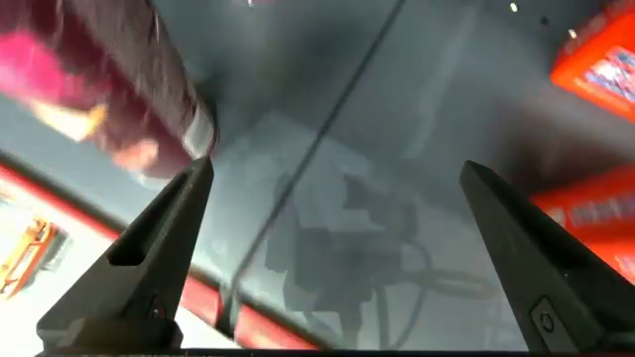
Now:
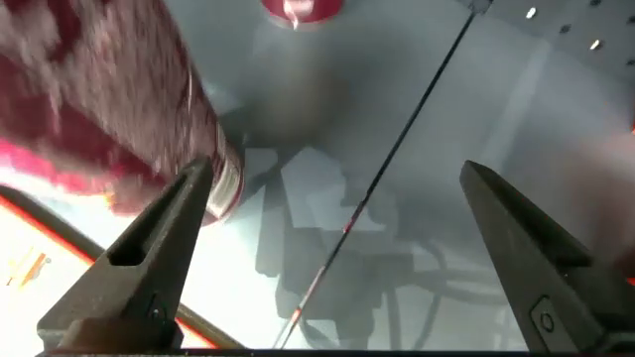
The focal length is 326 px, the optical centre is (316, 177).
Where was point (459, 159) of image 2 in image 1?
[399, 110]
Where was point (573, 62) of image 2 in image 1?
[496, 24]
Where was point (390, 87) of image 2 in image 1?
[338, 54]
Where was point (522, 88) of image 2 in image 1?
[454, 49]
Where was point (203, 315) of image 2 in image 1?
hidden
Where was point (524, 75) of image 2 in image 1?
[455, 38]
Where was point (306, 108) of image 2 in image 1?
[265, 75]
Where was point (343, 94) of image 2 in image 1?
[297, 62]
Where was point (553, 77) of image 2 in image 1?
[479, 38]
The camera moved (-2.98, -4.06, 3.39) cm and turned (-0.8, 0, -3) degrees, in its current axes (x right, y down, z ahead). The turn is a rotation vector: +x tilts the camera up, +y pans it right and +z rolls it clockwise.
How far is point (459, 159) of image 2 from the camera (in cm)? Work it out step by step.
In image 1: (399, 110)
Lens distortion: small
Corrected for the turn = (399, 110) rotated by (0.8, 0, 3) degrees = (403, 110)
Shift in x = 403 − 459 = -56 px
Pixels from centre = 403 − 316 = 87 px
Depth = (focal length × move right − pixels from centre × move ahead) ÷ shift = (326 × (-2.98) − 87 × 3.39) ÷ (-56) = (-971.48 − 294.93) ÷ (-56) = -1266.41 ÷ (-56) = 22.6 cm
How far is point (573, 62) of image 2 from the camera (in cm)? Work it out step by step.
In image 1: (496, 24)
Lens distortion: small
Corrected for the turn = (496, 24) rotated by (0.8, 0, 3) degrees = (505, 28)
Shift in x = 505 − 573 = -68 px
Pixels from centre = 505 − 316 = 189 px
Depth = (focal length × move right − pixels from centre × move ahead) ÷ shift = (326 × (-2.98) − 189 × 3.39) ÷ (-68) = (-971.48 − 640.71) ÷ (-68) = -1612.19 ÷ (-68) = 23.7 cm
